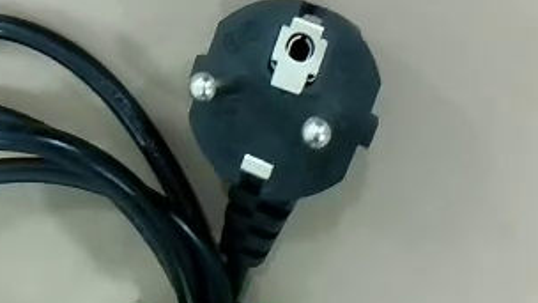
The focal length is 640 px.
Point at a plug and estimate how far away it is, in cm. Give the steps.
Location: (285, 82)
Opposite edges: (204, 55), (334, 183)
Apparent size = √((334 - 204)² + (183 - 55)²) = 182 px
Real size ≈ 3.3 cm
Depth = focal length · real size / apparent size = 640 · 3.3 / 182 = 11.6 cm
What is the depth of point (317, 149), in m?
0.110
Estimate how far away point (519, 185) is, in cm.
13.8
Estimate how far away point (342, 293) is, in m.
0.156
